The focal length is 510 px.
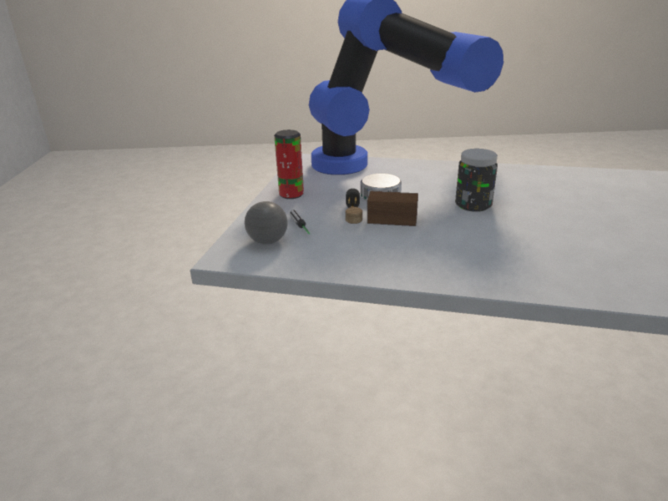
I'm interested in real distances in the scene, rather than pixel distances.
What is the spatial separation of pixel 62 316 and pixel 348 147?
179.3cm

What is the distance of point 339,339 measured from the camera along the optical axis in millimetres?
2132

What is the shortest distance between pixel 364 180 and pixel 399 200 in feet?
0.486

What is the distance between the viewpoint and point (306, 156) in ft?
4.280

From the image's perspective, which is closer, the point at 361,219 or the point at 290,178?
the point at 361,219

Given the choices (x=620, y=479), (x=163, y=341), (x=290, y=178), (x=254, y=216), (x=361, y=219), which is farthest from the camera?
(x=163, y=341)

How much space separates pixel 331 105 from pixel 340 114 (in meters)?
0.031

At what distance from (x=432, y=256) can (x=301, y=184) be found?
1.147 ft

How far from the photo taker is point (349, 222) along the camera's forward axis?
95.7 centimetres

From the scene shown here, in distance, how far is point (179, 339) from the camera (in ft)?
7.084

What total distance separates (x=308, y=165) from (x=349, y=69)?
24.9cm

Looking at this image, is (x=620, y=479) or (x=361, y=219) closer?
(x=361, y=219)

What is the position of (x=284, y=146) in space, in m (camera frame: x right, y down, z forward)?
(-0.098, -0.205, 1.008)

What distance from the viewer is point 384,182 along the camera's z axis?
3.416ft

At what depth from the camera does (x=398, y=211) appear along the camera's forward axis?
3.057 feet

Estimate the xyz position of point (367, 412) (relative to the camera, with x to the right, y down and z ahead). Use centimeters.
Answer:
(11.7, 56.4, 177.8)

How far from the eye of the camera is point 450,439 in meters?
1.669

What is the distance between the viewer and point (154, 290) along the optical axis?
8.196 ft

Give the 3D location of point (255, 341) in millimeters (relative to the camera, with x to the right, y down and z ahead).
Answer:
(-329, 378, 2137)

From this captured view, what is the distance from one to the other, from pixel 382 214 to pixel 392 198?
0.112 feet

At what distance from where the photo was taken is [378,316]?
7.437 feet

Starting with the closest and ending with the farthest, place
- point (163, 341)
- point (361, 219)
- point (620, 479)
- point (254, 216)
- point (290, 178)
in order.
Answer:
1. point (254, 216)
2. point (361, 219)
3. point (290, 178)
4. point (620, 479)
5. point (163, 341)

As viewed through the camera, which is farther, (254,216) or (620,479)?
(620,479)
